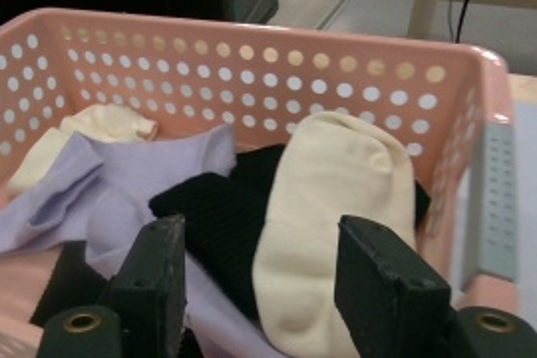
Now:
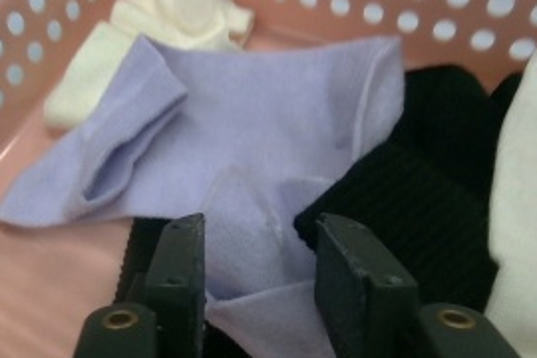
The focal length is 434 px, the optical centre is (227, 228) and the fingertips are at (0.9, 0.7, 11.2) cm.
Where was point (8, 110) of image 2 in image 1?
out of view
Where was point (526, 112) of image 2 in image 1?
[293, 153]
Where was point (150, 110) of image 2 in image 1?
[78, 172]
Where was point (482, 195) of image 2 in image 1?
[269, 197]
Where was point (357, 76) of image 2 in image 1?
[203, 143]
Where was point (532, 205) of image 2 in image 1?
[296, 199]
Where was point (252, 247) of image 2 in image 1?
[123, 223]
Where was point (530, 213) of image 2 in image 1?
[294, 203]
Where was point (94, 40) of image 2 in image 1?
[46, 138]
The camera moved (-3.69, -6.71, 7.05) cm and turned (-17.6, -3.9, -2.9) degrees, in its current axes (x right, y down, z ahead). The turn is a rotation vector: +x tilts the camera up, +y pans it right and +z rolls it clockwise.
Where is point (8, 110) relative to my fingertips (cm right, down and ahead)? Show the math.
Same point in image 1: out of view, so can't triangulate
Estimated depth: about 19.5 cm
Right of the camera = (x - centre x) * depth / focal length = (8 - 227) * 19.5 / 434 = -9.8 cm
Down from the camera = (y - centre y) * depth / focal length = (110 - 228) * 19.5 / 434 = -5.3 cm
Offset = (right, down, depth) - fingertips = (-9.8, -5.3, 19.5) - (0.9, 0.7, 11.2) = (-10.7, -6.0, 8.3) cm
Between the fingers? no
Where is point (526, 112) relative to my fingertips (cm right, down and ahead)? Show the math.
Same point in image 1: (293, 153)
Lens distortion: small
With the camera's turn undone = (293, 153) rotated by (17.6, 3.9, 2.9) degrees = (341, 6)
Shift in x = 341 - 526 = -185 px
Pixels from centre = 341 - 227 = 114 px
Depth = (focal length * move right - pixels from centre * move ahead) / shift = (434 * (-3.69) - 114 * 7.05) / (-185) = (-1601.46 - 803.7) / (-185) = -2405.16 / (-185) = 13.0 cm
Right of the camera = (x - centre x) * depth / focal length = (526 - 227) * 13.0 / 434 = 9.0 cm
Down from the camera = (y - centre y) * depth / focal length = (112 - 228) * 13.0 / 434 = -3.5 cm
Offset = (right, down, depth) - fingertips = (9.0, -3.5, 13.0) - (0.9, 0.7, 11.2) = (8.1, -4.2, 1.8) cm
Between the fingers? no
